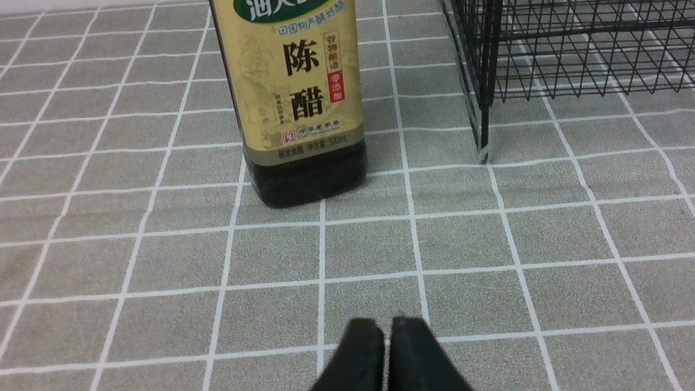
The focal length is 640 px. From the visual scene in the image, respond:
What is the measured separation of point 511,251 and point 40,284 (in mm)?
233

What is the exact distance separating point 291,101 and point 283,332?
0.108 meters

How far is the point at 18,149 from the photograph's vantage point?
1.360 feet

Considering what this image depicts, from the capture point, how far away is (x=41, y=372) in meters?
0.284

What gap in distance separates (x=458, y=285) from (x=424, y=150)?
108mm

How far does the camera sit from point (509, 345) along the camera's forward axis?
276mm

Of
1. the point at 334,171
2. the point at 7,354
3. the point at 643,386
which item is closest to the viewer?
the point at 643,386

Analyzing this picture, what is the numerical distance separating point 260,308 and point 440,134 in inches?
6.44

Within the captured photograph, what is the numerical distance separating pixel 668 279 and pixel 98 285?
272 millimetres

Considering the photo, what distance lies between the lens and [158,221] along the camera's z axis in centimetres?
35.3

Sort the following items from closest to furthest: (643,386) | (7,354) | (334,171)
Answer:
1. (643,386)
2. (7,354)
3. (334,171)

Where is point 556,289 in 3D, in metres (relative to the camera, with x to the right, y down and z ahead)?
(0.097, 0.044, 0.297)

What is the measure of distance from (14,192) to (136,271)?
0.110 m

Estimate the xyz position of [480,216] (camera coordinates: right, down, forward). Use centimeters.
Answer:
(7.0, 1.1, 33.7)

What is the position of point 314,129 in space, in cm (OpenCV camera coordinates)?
(-1.6, -3.3, 32.3)

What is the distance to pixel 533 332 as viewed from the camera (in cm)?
27.9

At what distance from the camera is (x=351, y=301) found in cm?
30.0

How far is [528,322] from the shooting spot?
11.15 inches

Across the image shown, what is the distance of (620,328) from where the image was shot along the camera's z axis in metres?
0.278

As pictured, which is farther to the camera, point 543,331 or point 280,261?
point 280,261

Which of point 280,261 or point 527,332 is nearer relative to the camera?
point 527,332

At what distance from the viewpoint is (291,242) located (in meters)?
0.333

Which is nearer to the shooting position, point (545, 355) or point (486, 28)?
point (545, 355)
